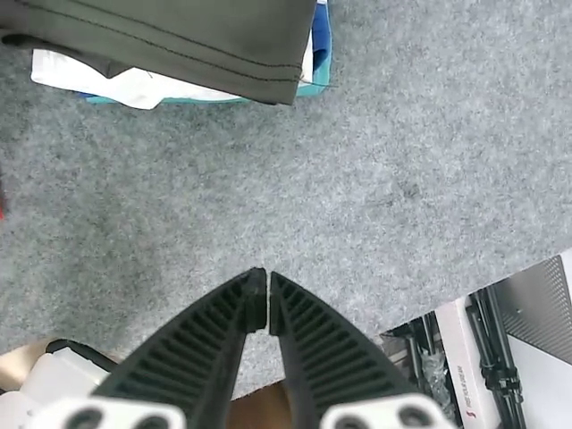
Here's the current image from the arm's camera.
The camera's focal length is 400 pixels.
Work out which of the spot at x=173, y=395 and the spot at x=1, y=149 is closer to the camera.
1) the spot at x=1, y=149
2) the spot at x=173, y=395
2)

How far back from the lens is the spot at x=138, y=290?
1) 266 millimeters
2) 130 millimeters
1)

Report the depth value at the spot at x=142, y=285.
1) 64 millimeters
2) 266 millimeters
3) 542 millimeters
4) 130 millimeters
2)

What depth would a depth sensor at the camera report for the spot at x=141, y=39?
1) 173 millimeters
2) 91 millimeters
1)

